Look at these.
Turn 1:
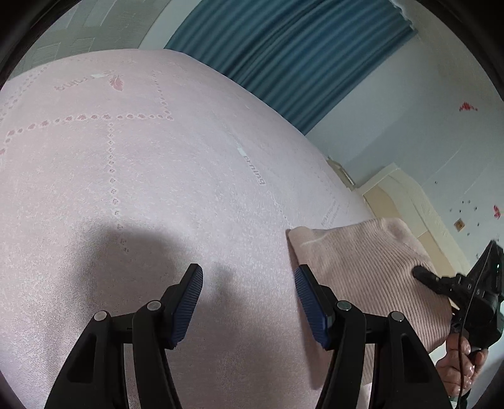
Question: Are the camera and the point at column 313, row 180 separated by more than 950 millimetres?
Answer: No.

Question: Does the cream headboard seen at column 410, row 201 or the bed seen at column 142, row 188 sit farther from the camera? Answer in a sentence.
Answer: Checking the cream headboard seen at column 410, row 201 against the bed seen at column 142, row 188, the farther from the camera turns out to be the cream headboard.

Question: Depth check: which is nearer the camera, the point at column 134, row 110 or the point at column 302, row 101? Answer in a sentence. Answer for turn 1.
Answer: Looking at the point at column 134, row 110 and the point at column 302, row 101, the camera sits closer to the point at column 134, row 110.

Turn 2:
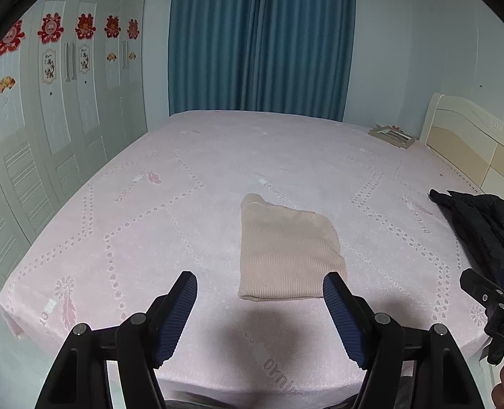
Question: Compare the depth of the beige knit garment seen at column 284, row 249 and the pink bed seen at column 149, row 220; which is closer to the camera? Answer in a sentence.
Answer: Looking at the beige knit garment seen at column 284, row 249 and the pink bed seen at column 149, row 220, what sits nearer the lens is the beige knit garment.

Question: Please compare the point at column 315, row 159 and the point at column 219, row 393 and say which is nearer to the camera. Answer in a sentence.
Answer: Measured from the camera, the closer of the point at column 315, row 159 and the point at column 219, row 393 is the point at column 219, row 393.

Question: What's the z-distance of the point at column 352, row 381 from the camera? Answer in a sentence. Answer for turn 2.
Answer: The range from the camera to the point at column 352, row 381 is 225 millimetres.

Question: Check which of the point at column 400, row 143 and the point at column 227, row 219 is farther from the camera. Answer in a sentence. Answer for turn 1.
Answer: Of the point at column 400, row 143 and the point at column 227, row 219, the camera is farther from the point at column 400, row 143.

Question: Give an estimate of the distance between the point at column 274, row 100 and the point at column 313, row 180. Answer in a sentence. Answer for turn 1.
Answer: The segment joining the point at column 274, row 100 and the point at column 313, row 180 has a length of 1434 millimetres.

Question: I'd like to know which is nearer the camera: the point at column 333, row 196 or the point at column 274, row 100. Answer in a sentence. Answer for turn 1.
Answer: Of the point at column 274, row 100 and the point at column 333, row 196, the one nearer the lens is the point at column 333, row 196.

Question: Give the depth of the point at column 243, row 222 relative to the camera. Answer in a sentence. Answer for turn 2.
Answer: The point at column 243, row 222 sits 496 millimetres from the camera.

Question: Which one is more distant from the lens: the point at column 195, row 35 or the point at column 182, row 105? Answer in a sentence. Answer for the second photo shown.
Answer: Of the point at column 195, row 35 and the point at column 182, row 105, the more distant from the viewpoint is the point at column 182, row 105.

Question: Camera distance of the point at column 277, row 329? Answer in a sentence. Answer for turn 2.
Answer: The point at column 277, row 329 sits 304 millimetres from the camera.

